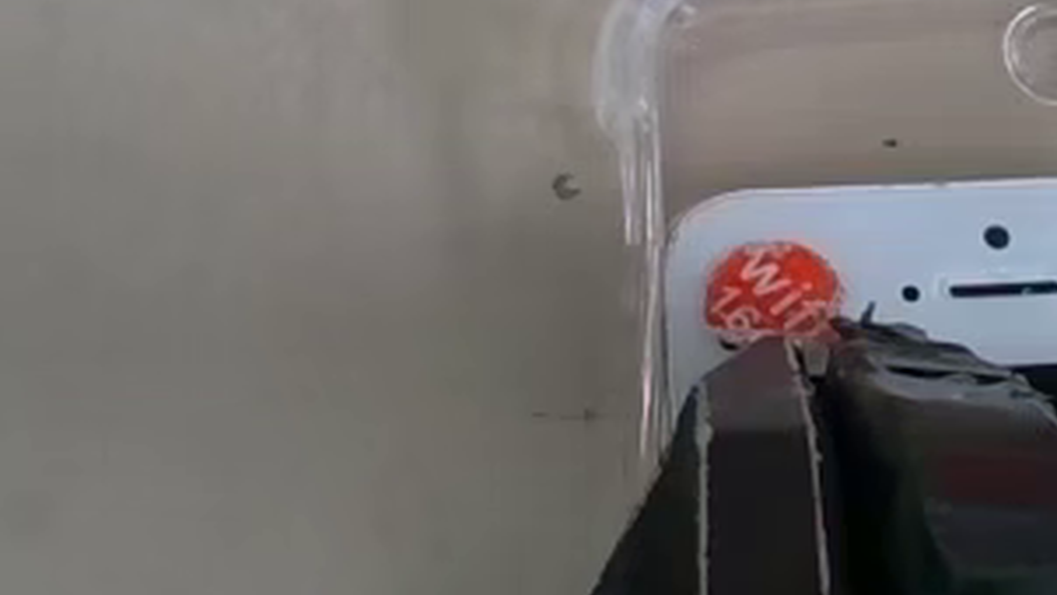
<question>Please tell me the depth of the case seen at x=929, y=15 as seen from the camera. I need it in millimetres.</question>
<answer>114 millimetres</answer>
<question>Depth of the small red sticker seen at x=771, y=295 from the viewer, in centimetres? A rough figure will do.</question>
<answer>10 centimetres</answer>
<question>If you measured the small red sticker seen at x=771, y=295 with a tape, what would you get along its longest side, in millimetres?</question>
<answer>10 millimetres</answer>
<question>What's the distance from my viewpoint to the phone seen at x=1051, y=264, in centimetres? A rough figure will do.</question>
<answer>10 centimetres</answer>
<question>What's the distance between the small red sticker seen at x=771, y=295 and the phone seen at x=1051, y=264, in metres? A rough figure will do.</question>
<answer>0.02 metres</answer>
